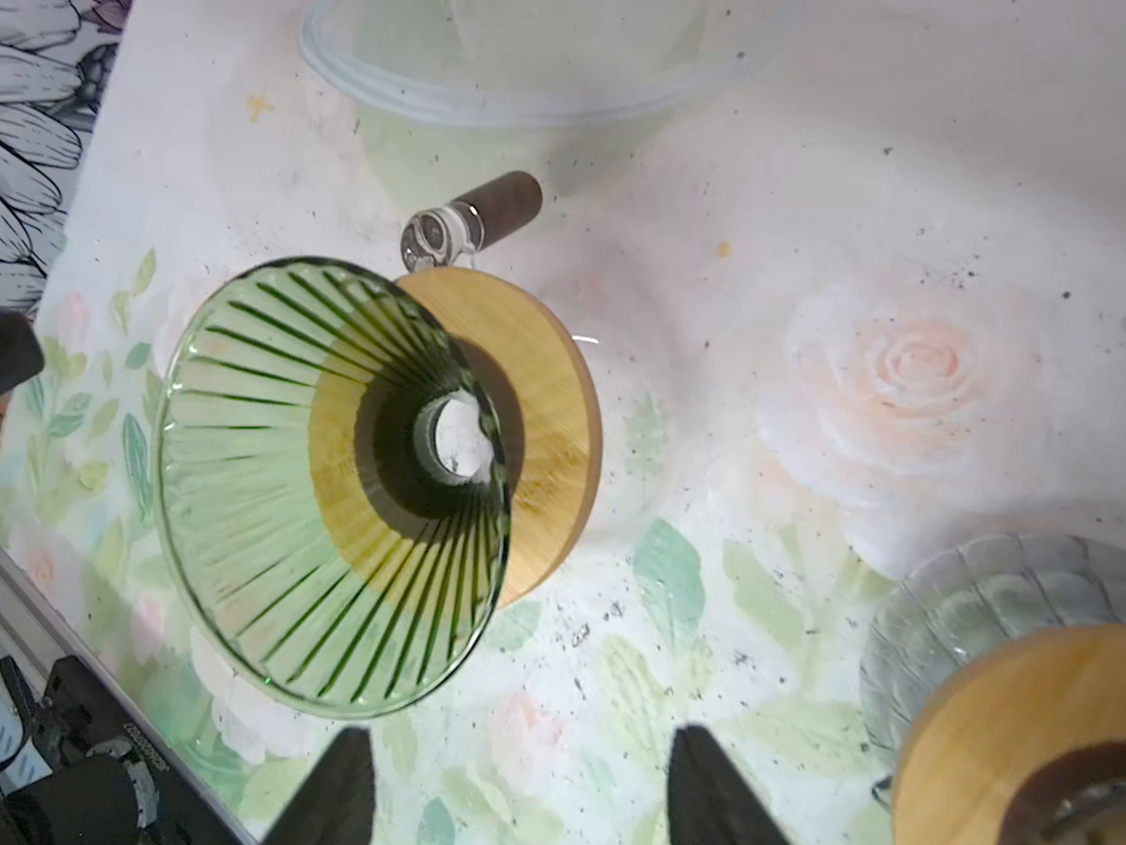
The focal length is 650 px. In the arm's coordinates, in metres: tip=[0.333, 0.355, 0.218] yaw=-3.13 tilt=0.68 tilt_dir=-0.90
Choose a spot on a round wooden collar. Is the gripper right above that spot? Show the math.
Round wooden collar: pixel (514, 341)
Where the gripper would land: (726, 538)
Gap right in the image ≈ -0.040 m
Gap up in the image ≈ 0.068 m
Image right, in the arm's axes = (cos(yaw), sin(yaw)) = (cos(-3.13), sin(-3.13)) = (-1.000, -0.012)
Image up, in the arm's axes = (-sin(yaw), cos(yaw)) = (0.012, -1.000)
Move = gap right × image right + gap up × image up = -0.040 × (-1.000, -0.012) + 0.068 × (0.012, -1.000) = (0.041, -0.068) m
Target = tip + move = (0.333, 0.355) + (0.041, -0.068) = (0.374, 0.287) m
Length of the move = √(0.041² + (-0.068)²) = 0.079 m
Lined up (within 0.02 m)? 0.079 ≥ 0.02, so no
